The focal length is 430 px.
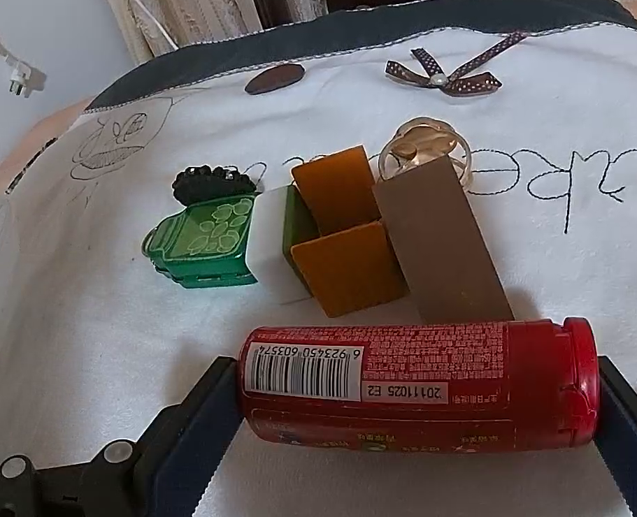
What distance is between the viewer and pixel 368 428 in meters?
0.095

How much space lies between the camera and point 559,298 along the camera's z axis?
127 millimetres

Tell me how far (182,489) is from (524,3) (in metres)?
0.378

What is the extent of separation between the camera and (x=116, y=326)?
198 mm

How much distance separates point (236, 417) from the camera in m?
0.110

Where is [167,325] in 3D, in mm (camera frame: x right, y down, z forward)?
(-69, 30, 186)

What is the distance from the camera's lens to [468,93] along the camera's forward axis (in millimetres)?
220

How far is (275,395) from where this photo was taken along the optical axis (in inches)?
4.10

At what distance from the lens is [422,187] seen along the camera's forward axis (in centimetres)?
12.7

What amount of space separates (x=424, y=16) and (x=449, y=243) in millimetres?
277

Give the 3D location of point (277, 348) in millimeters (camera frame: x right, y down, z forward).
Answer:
(-11, 23, 110)

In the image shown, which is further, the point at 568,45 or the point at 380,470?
the point at 568,45

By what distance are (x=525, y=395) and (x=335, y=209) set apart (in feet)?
0.363

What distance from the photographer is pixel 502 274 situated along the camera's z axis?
142 mm

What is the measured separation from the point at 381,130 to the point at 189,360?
0.151 metres

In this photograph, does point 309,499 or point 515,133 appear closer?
point 309,499

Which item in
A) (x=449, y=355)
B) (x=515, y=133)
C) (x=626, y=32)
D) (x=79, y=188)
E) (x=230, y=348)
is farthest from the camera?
(x=79, y=188)

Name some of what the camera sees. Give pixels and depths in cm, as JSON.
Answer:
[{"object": "brown rectangular block", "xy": [445, 248], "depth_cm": 12.3}, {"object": "barcode label", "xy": [304, 373], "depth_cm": 10.3}, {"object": "orange block", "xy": [343, 237], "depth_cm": 13.0}]
